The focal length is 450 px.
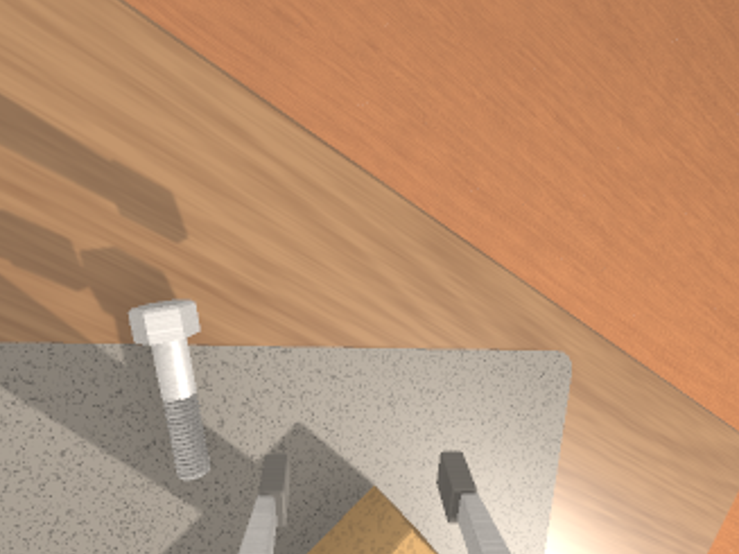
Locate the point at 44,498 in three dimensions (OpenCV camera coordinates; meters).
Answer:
(-0.114, 0.077, 0.142)

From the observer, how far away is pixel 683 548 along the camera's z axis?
0.925 ft

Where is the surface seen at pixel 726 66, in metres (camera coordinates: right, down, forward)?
(0.935, -0.544, 1.323)

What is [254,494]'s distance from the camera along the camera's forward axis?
6.75 inches

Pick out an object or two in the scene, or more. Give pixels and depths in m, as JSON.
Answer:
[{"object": "bolt", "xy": [175, 378], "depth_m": 0.143}]

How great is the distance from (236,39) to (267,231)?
0.789 metres

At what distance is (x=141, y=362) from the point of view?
0.153m

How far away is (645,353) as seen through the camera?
1.292m

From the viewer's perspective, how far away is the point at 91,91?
5.67 inches

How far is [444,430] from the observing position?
20.5 centimetres

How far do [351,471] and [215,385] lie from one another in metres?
0.071

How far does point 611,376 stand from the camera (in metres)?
0.245

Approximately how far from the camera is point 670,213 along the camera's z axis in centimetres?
128.5
